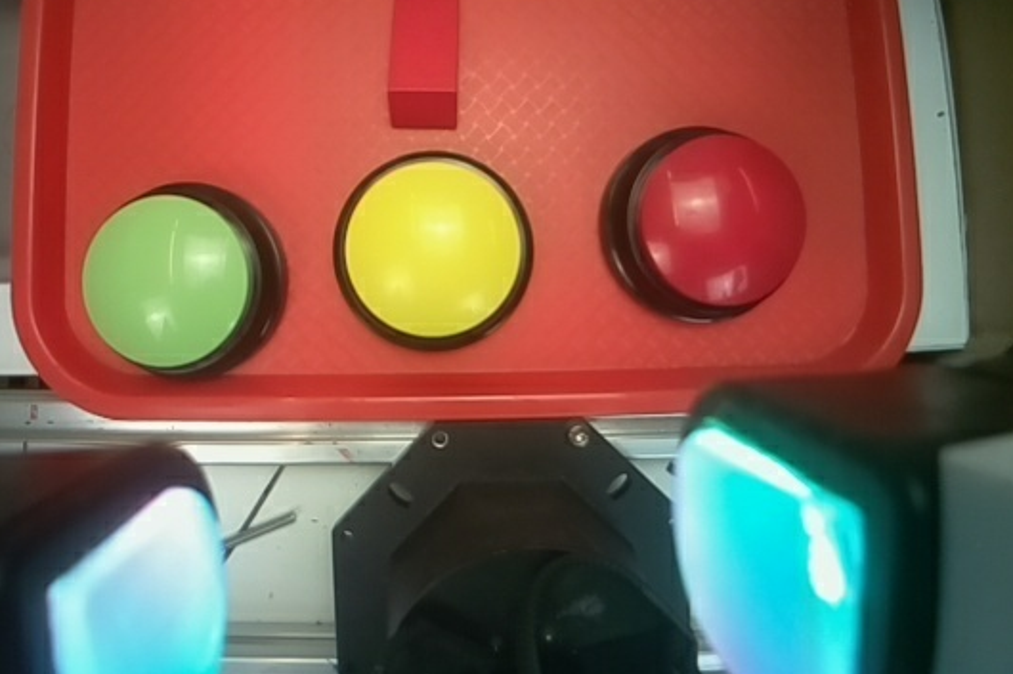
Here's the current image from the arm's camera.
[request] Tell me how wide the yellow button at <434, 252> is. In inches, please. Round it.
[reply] 3 inches
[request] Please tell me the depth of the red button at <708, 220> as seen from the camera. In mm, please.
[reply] 255 millimetres
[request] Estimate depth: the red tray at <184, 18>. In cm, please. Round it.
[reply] 29 centimetres
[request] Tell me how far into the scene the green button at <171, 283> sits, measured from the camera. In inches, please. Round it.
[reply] 10 inches
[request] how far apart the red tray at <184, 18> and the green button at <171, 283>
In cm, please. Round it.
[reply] 13 centimetres
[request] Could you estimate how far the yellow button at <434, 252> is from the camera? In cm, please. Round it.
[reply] 25 centimetres
